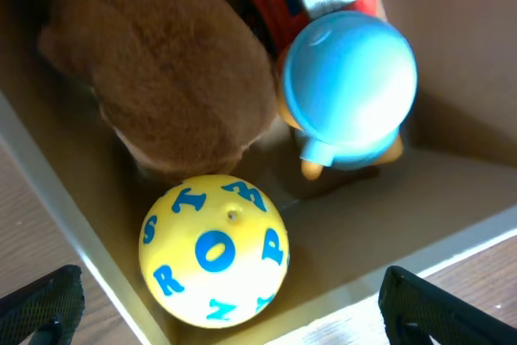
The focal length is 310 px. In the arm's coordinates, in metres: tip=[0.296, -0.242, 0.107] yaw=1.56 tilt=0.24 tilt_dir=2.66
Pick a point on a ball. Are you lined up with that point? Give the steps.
Ball: pixel (215, 257)
Spot straight below the gripper: (220, 261)
Gap right in the picture ≈ -0.002 m
Gap up in the picture ≈ 0.001 m
Picture right, in the arm's axes = (cos(yaw), sin(yaw)) = (cos(1.56), sin(1.56)) = (0.011, 1.000)
Picture up, in the arm's axes = (-sin(yaw), cos(yaw)) = (-1.000, 0.011)
Move = gap right × picture right + gap up × picture up = -0.002 × (0.011, 1.000) + 0.001 × (-1.000, 0.011) = (-0.001, -0.002) m
New position = tip + move = (0.296, -0.242) + (-0.001, -0.002) = (0.295, -0.244) m
Distance to move = √((-0.001)² + (-0.002)²) = 0.002 m
Lined up (within 0.02 m)? 0.002 < 0.02, so yes
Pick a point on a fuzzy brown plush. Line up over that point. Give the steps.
Fuzzy brown plush: pixel (170, 58)
Spot straight below the gripper: (220, 261)
Gap right in the picture ≈ -0.017 m
Gap up in the picture ≈ 0.068 m
Picture right, in the arm's axes = (cos(yaw), sin(yaw)) = (cos(1.56), sin(1.56)) = (0.011, 1.000)
Picture up, in the arm's axes = (-sin(yaw), cos(yaw)) = (-1.000, 0.011)
Move = gap right × picture right + gap up × picture up = -0.017 × (0.011, 1.000) + 0.068 × (-1.000, 0.011) = (-0.068, -0.016) m
New position = tip + move = (0.296, -0.242) + (-0.068, -0.016) = (0.228, -0.258) m
Distance to move = √((-0.068)² + (-0.016)²) = 0.070 m
Lined up before moving (within 0.02 m)? 0.070 ≥ 0.02, so no
